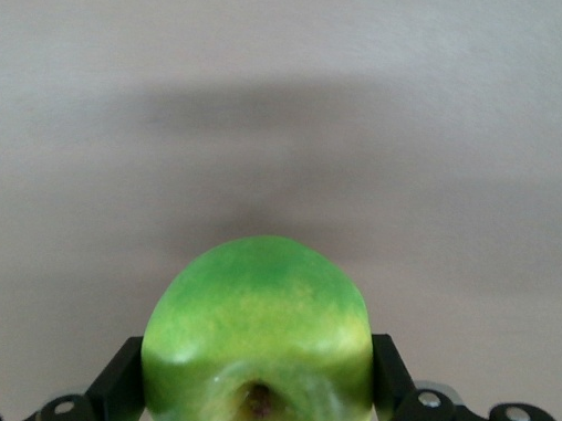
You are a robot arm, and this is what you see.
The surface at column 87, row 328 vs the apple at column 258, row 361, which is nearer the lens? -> The apple at column 258, row 361
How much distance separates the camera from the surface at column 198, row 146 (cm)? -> 29.2 centimetres
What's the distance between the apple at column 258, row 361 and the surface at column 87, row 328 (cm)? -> 27.9 centimetres
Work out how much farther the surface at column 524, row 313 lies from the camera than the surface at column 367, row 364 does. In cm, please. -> 15.2 centimetres
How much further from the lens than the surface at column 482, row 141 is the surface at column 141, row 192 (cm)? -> 4.8 centimetres
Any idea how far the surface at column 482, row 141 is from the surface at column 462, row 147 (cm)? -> 1.2 centimetres
